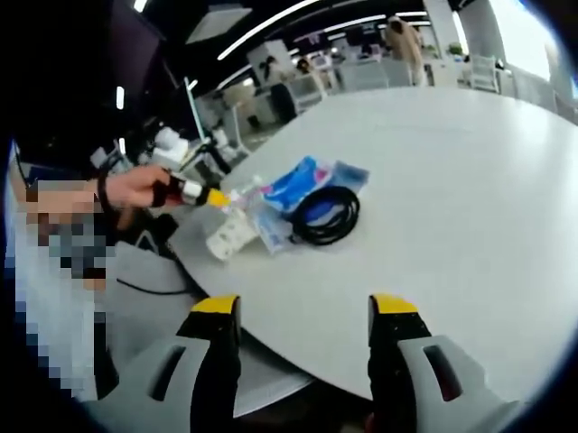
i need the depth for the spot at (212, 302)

Looks like 8.8 cm.

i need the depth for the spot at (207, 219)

Looks like 46.4 cm.

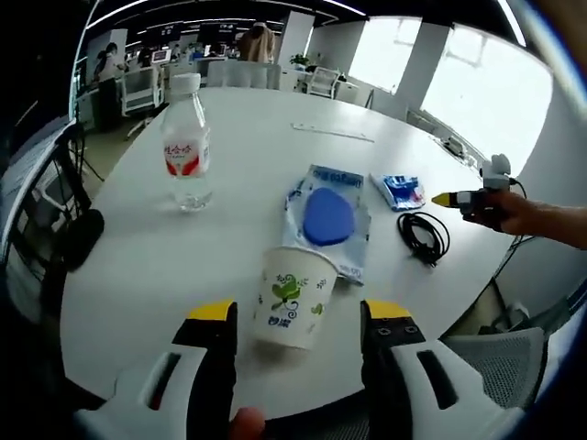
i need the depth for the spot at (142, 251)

Looks like 17.6 cm.

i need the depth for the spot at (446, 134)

Looks like 185.9 cm.

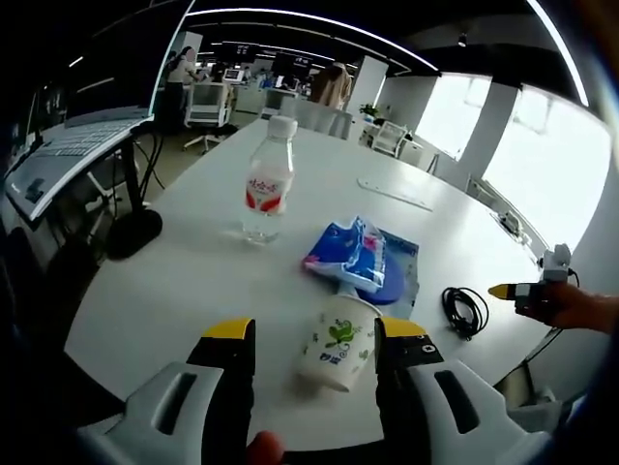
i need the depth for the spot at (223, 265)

Looks like 24.0 cm.

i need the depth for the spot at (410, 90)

Looks like 409.5 cm.

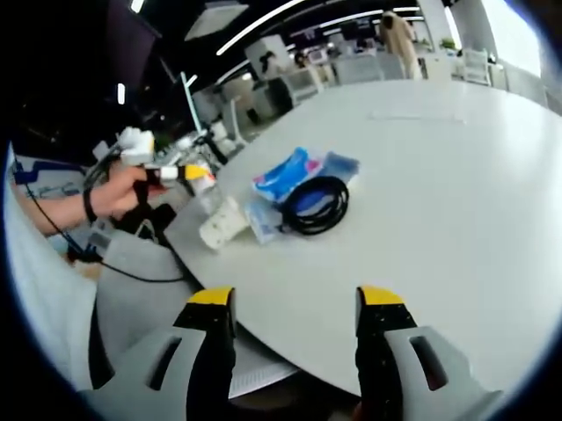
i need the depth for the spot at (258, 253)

Looks like 28.4 cm.

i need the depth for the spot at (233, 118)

Looks like 141.4 cm.

